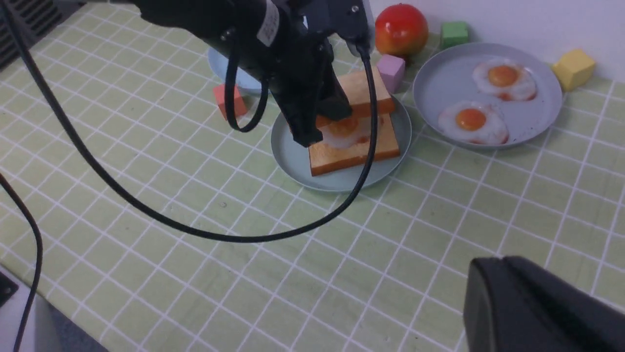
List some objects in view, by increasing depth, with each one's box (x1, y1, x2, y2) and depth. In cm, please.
yellow block: [552, 49, 596, 91], 56.8 cm
fried egg: [438, 101, 509, 145], 57.6 cm
fried egg: [472, 58, 537, 101], 60.8 cm
red apple: [375, 3, 429, 59], 60.8 cm
purple block: [377, 55, 405, 94], 61.3 cm
gray plate: [413, 43, 562, 149], 63.0 cm
green block: [440, 22, 469, 49], 63.4 cm

